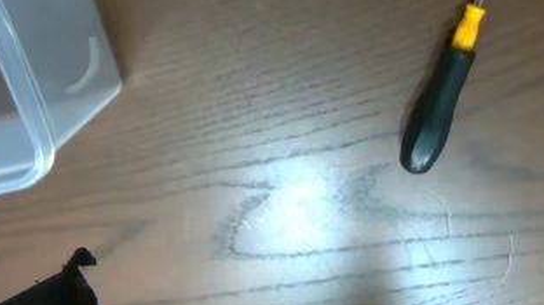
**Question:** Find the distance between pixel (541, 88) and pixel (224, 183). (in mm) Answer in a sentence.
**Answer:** The straight-line distance between pixel (541, 88) and pixel (224, 183) is 197 mm.

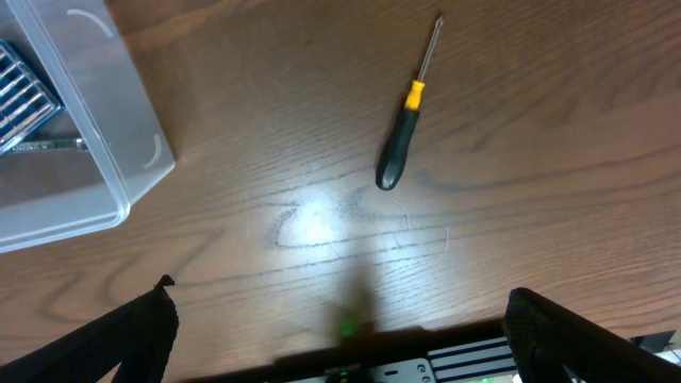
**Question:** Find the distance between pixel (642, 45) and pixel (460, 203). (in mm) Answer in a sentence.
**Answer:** The straight-line distance between pixel (642, 45) and pixel (460, 203) is 185 mm.

